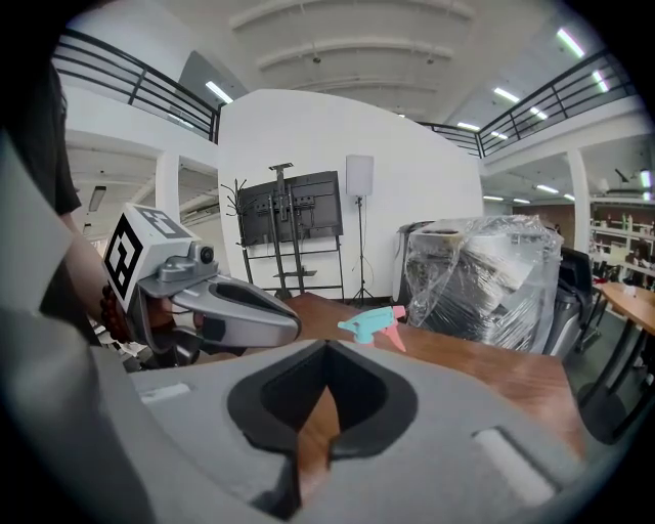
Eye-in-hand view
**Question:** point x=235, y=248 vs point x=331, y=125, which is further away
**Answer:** Point x=235, y=248.

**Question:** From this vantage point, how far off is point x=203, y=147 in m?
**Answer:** ~1.6 metres.

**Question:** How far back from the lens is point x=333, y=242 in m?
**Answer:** ~1.7 metres.

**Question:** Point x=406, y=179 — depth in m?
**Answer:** ~1.5 metres.

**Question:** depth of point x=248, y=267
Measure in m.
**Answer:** ~1.6 metres.

